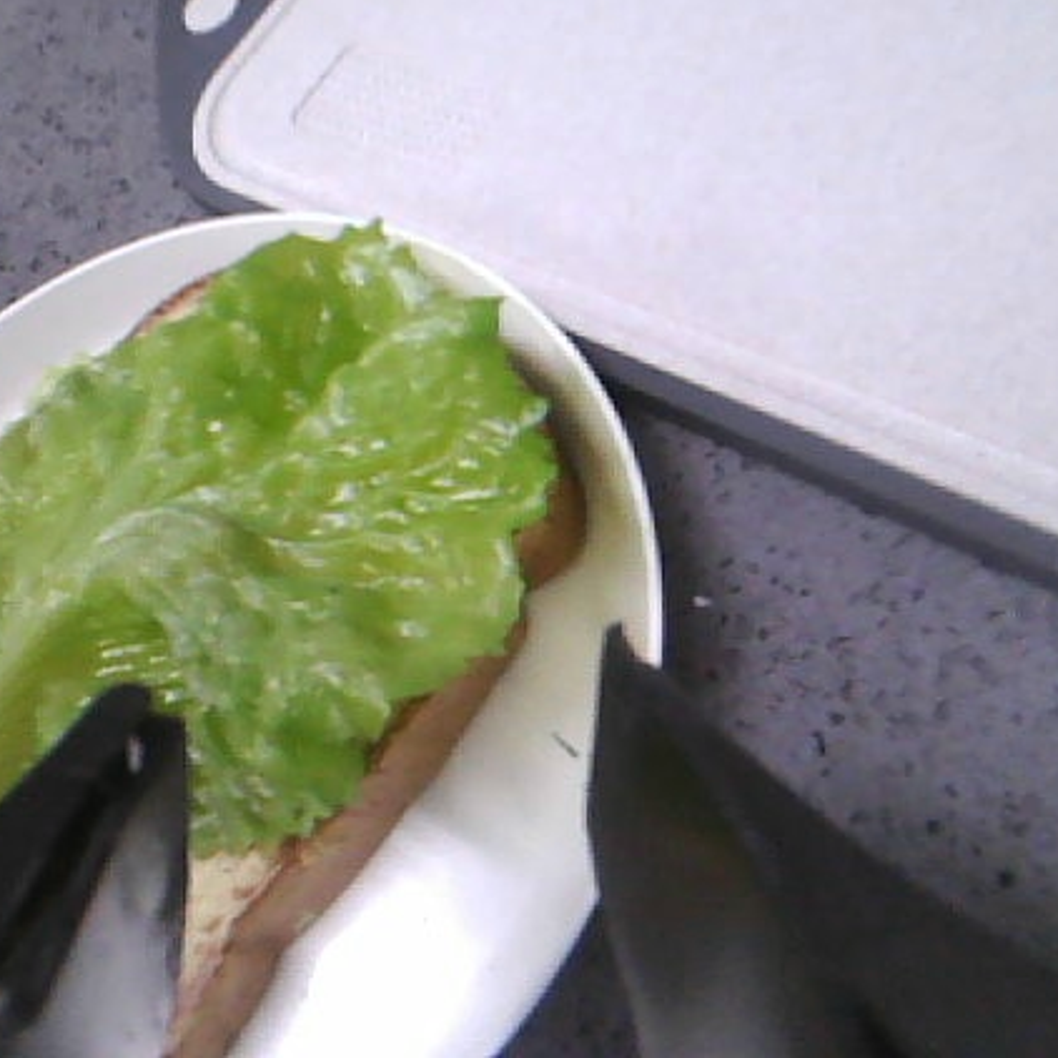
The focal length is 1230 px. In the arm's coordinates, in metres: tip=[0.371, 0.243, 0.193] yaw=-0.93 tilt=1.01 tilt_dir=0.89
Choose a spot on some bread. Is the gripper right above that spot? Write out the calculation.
Bread: at (254, 901)
Where the gripper would land: (573, 918)
Gap right in the image ≈ -0.047 m
Gap up in the image ≈ 0.007 m
Image right, in the arm's axes = (cos(yaw), sin(yaw)) = (cos(-0.93), sin(-0.93)) = (0.598, -0.802)
Image up, in the arm's axes = (-sin(yaw), cos(yaw)) = (0.802, 0.598)
Move = gap right · image right + gap up · image up = -0.047 · (0.598, -0.802) + 0.007 · (0.802, 0.598) = (-0.022, 0.042) m
Goal = tip + move = (0.371, 0.243) + (-0.022, 0.042) = (0.349, 0.285) m
Length of the move = √((-0.022)² + 0.042²) = 0.047 m
Lined up (within 0.02 m)? 0.047 ≥ 0.02, so no
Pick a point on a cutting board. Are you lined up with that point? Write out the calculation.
Cutting board: at (806, 129)
Where the gripper would land: (573, 918)
Gap right in the image ≈ 0.058 m
Gap up in the image ≈ 0.136 m
Image right, in the arm's axes = (cos(yaw), sin(yaw)) = (cos(-0.93), sin(-0.93)) = (0.598, -0.802)
Image up, in the arm's axes = (-sin(yaw), cos(yaw)) = (0.802, 0.598)
Move = gap right · image right + gap up · image up = 0.058 · (0.598, -0.802) + 0.136 · (0.802, 0.598) = (0.144, 0.035) m
Goal = tip + move = (0.371, 0.243) + (0.144, 0.035) = (0.515, 0.278) m
Length of the move = √(0.144² + 0.035²) = 0.148 m
Lined up (within 0.02 m)? 0.148 ≥ 0.02, so no
